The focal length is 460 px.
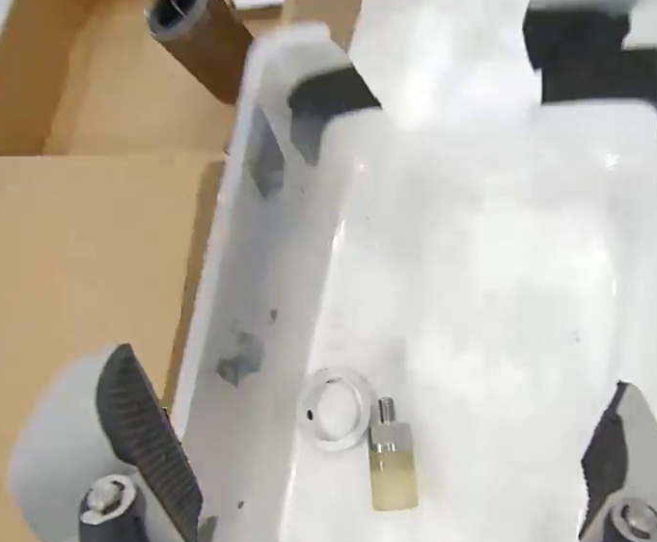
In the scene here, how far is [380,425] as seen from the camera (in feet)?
0.798

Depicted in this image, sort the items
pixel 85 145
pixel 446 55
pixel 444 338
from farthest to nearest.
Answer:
pixel 85 145 > pixel 446 55 > pixel 444 338

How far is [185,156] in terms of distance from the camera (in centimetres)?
30.1

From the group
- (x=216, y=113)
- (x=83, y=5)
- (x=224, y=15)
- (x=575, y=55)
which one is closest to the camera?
(x=575, y=55)

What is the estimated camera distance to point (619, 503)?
0.074 meters

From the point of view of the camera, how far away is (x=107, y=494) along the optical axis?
0.075 meters

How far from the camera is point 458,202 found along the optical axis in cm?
28.1

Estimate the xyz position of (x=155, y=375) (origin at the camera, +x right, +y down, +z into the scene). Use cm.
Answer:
(-10.3, 6.2, 27.8)

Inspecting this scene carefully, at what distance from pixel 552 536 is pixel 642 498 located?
16.2 cm

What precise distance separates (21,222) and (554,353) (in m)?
0.380

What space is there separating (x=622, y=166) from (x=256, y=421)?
9.61 inches

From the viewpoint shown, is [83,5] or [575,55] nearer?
[575,55]

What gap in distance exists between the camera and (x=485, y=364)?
243 millimetres

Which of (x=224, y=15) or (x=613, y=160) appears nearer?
(x=613, y=160)

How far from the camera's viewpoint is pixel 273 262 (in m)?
0.262

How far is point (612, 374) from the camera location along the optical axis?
0.216 meters

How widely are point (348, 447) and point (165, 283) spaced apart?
148 millimetres

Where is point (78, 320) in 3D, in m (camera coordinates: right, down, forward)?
(-0.167, 0.033, 0.319)

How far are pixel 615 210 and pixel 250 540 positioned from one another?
0.896 feet

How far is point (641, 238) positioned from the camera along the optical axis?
0.761ft

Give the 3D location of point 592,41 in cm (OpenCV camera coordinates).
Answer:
(10.8, -9.4, 19.5)

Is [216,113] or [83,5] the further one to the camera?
[83,5]

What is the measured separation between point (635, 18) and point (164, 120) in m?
0.351
